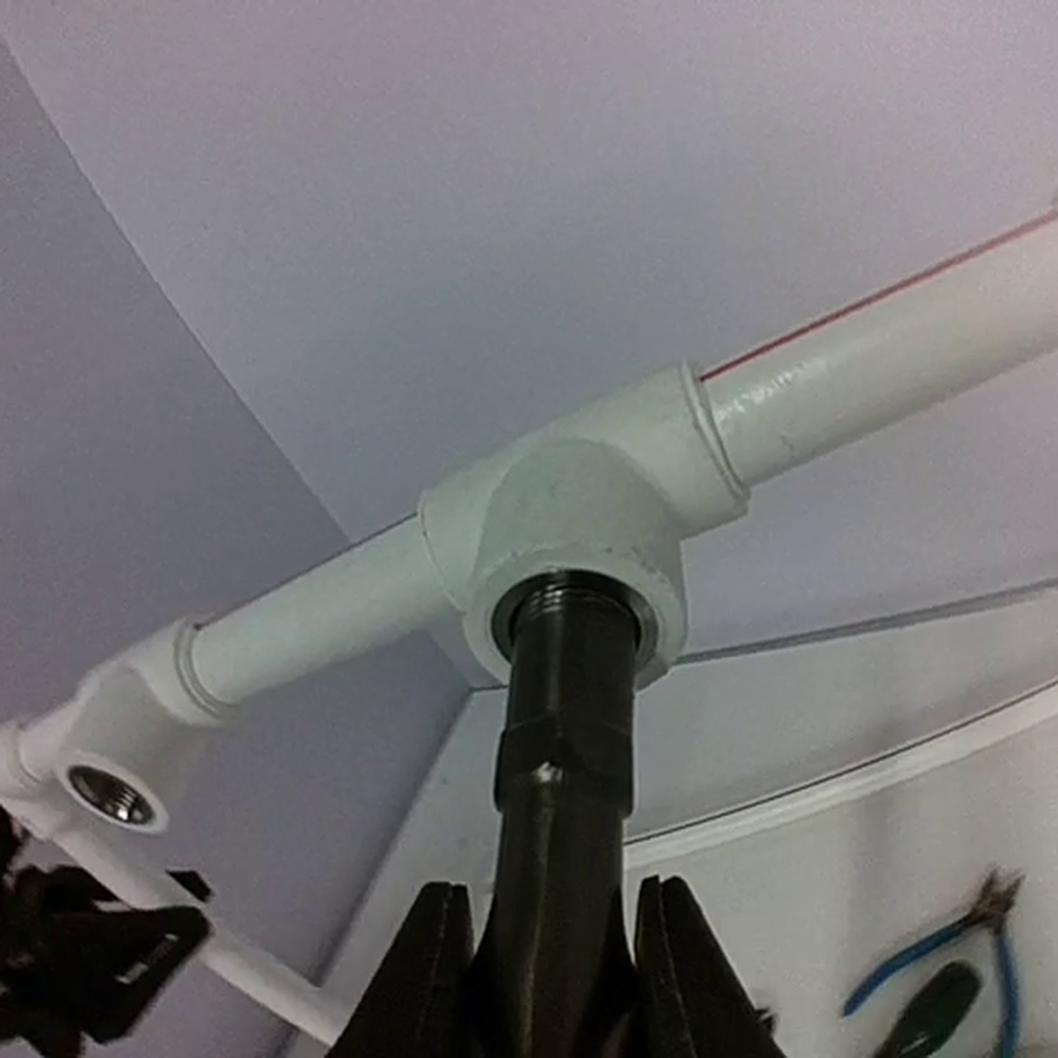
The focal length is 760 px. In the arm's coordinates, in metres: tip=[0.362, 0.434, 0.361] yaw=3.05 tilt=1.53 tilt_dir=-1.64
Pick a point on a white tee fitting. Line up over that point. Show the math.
White tee fitting: pixel (571, 519)
Going straight down, the gripper lands at: (559, 916)
Error right in the picture ~ 0.021 m
Error up in the picture ~ 0.049 m
Picture right, in the arm's axes = (cos(yaw), sin(yaw)) = (cos(3.05), sin(3.05)) = (-0.996, 0.091)
Picture up, in the arm's axes = (-sin(yaw), cos(yaw)) = (-0.091, -0.996)
Move = error right * picture right + error up * picture up = 0.021 * (-0.996, 0.091) + 0.049 * (-0.091, -0.996) = (-0.025, -0.047) m
New position = tip + move = (0.362, 0.434) + (-0.025, -0.047) = (0.337, 0.387) m
Length of the move = sqrt((-0.025)**2 + (-0.047)**2) = 0.053 m
Lined up before moving (within 0.02 m)? 0.053 >= 0.02, so no
